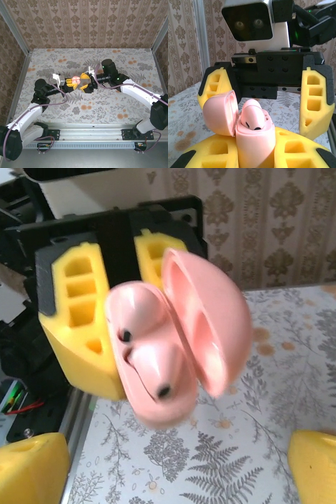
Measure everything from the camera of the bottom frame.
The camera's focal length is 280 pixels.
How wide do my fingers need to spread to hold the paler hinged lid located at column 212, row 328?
2.0 cm
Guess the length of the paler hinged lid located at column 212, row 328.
3.7 cm
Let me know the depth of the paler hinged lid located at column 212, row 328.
6.8 cm
